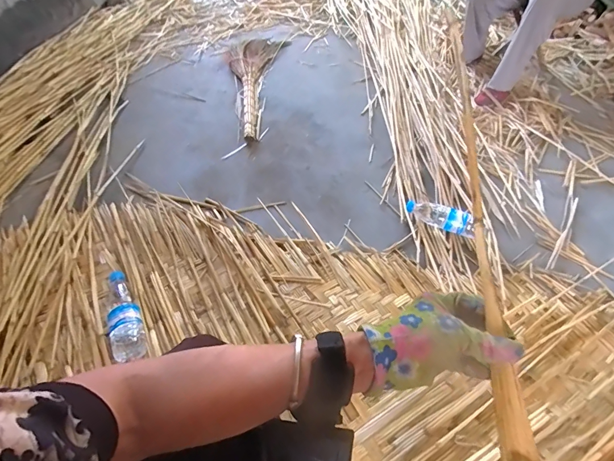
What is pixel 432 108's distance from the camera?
140.7 cm

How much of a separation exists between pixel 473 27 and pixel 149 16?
1.54 metres

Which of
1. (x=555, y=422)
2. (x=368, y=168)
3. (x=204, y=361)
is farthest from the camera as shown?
(x=368, y=168)

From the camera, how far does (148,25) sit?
1.83 meters

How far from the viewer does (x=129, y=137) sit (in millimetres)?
1274

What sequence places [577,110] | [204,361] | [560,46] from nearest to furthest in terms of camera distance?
1. [204,361]
2. [577,110]
3. [560,46]

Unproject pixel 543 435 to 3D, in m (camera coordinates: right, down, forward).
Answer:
(0.462, 0.400, 0.729)

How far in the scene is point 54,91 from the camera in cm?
139.4

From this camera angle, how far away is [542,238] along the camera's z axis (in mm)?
1081

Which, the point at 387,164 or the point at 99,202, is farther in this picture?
the point at 387,164

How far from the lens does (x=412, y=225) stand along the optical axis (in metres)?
1.08

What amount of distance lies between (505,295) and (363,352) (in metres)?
0.73

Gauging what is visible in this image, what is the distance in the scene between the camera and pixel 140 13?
1892mm

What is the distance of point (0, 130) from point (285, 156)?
0.96 metres

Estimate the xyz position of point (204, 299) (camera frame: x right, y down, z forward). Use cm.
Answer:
(-24.5, 16.5, 89.4)

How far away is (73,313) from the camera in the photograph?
0.87m

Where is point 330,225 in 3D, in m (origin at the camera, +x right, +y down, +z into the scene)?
(0.067, -0.014, 1.081)

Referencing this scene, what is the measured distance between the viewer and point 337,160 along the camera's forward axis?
4.262 feet

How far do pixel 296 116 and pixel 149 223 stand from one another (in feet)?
2.37

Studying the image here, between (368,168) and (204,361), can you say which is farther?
(368,168)

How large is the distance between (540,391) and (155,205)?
1.05m

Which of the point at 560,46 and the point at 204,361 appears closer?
the point at 204,361

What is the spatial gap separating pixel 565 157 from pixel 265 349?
144.6 cm
